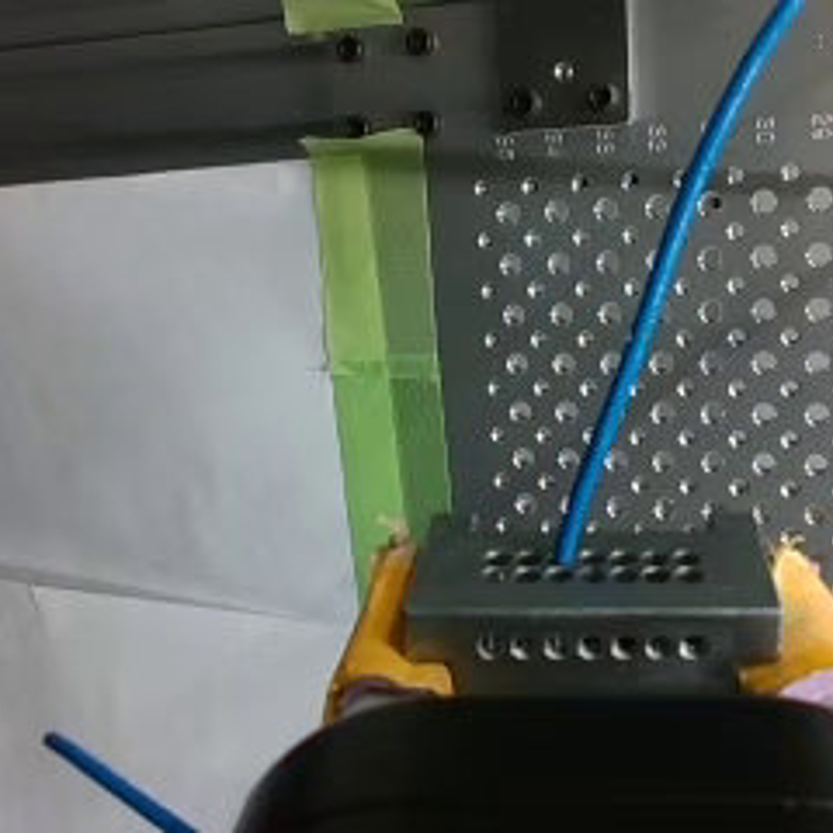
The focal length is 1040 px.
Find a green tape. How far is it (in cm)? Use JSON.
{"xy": [366, 168], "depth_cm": 42.4}
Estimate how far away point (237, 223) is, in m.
0.448
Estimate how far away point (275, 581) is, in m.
0.488
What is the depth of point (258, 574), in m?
0.490
